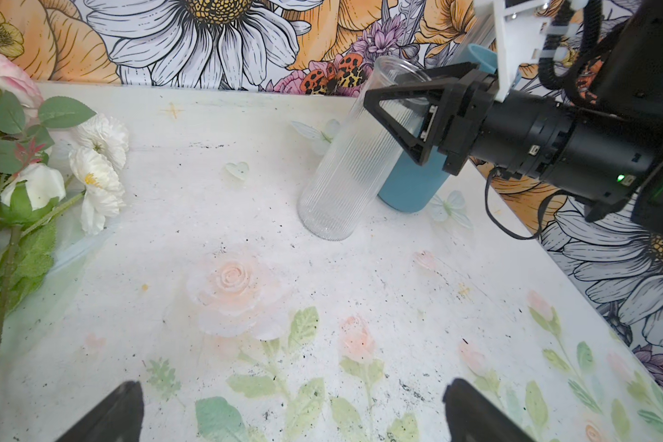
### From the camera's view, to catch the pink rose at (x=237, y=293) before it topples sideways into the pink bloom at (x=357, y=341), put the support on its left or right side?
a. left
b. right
b.

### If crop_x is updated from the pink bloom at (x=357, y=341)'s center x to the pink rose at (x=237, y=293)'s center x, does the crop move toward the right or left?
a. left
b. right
a.

